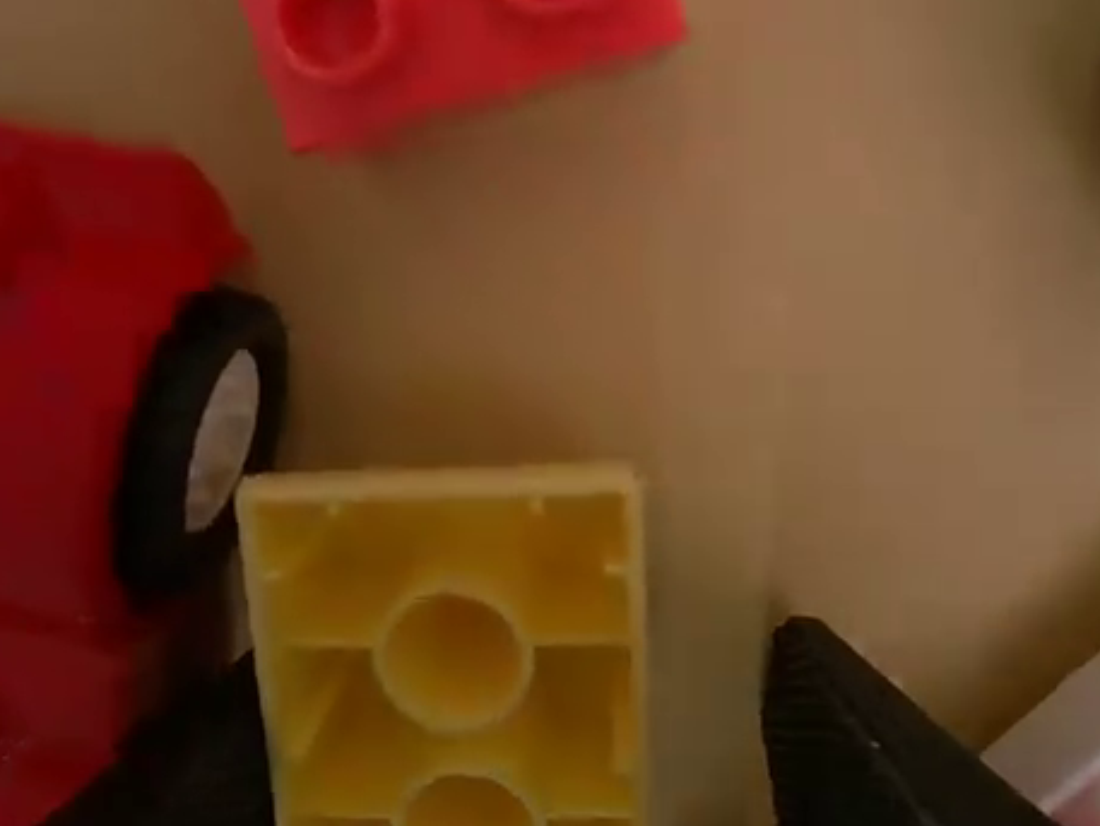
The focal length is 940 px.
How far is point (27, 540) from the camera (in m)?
0.08
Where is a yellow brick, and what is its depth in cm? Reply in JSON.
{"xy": [451, 740], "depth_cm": 7.4}
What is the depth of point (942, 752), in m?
0.07
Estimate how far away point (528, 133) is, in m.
0.09
